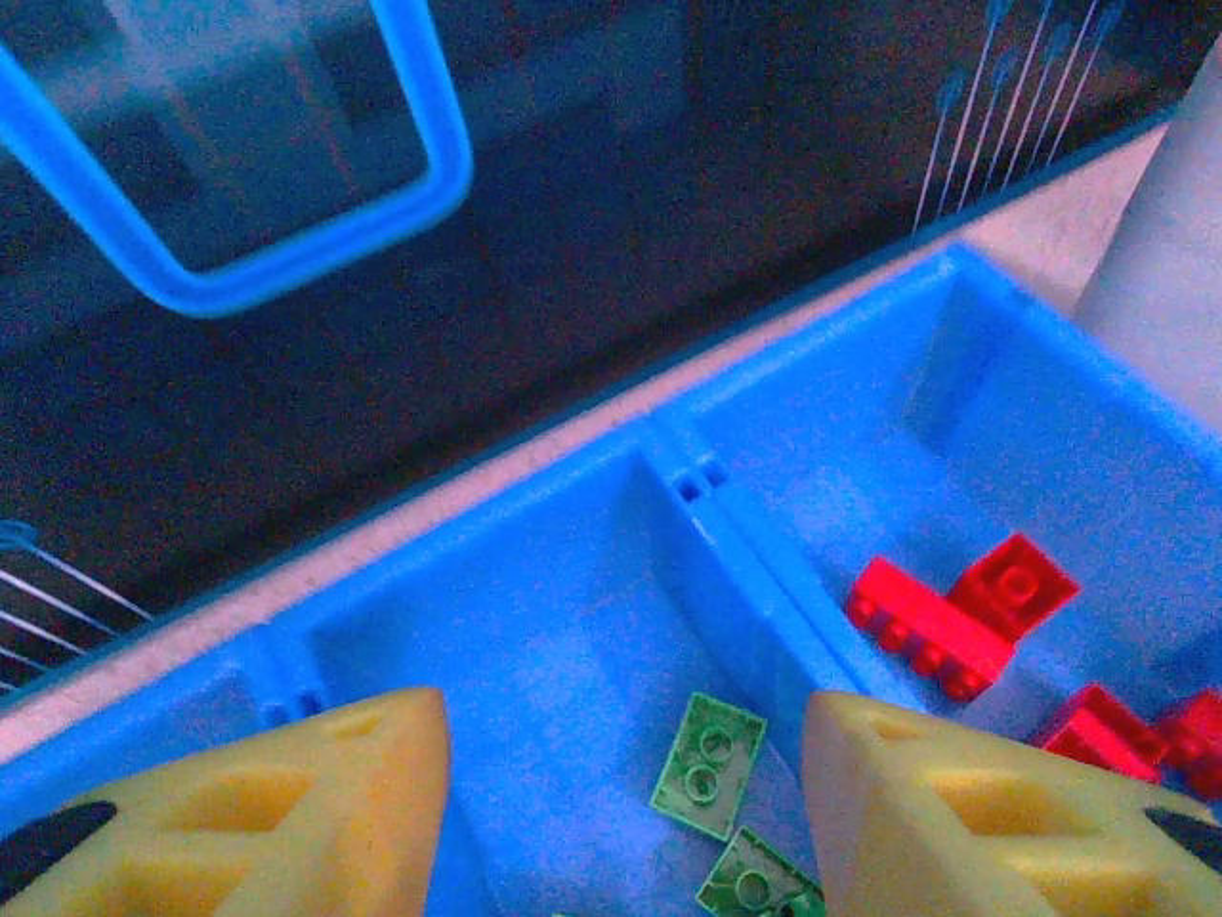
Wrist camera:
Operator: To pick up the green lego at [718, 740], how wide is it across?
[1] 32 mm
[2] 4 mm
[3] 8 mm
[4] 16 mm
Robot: 1
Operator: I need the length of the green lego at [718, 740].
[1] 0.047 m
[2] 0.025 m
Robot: 1
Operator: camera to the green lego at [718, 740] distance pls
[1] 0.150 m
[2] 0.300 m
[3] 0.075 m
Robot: 2
